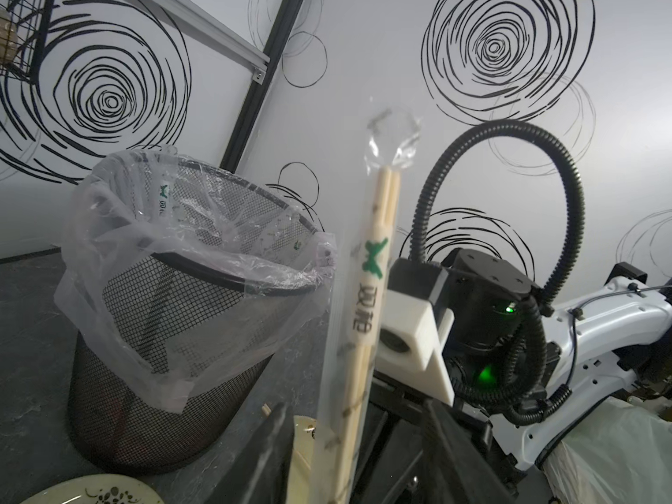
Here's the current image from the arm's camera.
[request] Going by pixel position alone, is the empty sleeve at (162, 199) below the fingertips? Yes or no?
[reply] No
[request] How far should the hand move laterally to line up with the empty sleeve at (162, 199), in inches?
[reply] Left by 8.5 inches
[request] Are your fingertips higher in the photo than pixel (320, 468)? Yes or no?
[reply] Yes
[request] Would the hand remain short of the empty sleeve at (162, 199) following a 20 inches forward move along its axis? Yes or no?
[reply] No
